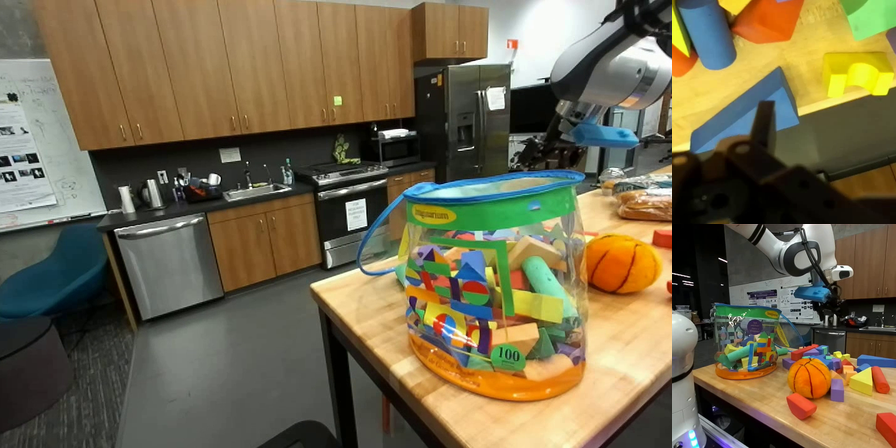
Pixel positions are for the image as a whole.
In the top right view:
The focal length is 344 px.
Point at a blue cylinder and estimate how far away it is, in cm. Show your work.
Position in the image: (708, 32)
Edge pixels: (689, 35), (726, 18)
Apparent size = √((726 − 689)² + (35 − 18)²) = 41 px
Actual size ≈ 3.6 cm
Distance from the camera = focal length × actual size ÷ apparent size = 344 × 3.6 ÷ 41 = 30.2 cm
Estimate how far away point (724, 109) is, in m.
0.432
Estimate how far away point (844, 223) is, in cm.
7.5
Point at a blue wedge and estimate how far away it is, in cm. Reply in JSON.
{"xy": [732, 114], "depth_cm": 41.8}
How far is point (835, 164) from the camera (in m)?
2.365
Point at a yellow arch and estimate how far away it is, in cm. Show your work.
Position in the image: (859, 69)
Edge pixels: (822, 75), (893, 73)
Apparent size = √((893 − 822)² + (75 − 73)²) = 71 px
Actual size ≈ 8.2 cm
Distance from the camera = focal length × actual size ÷ apparent size = 344 × 8.2 ÷ 71 = 39.7 cm
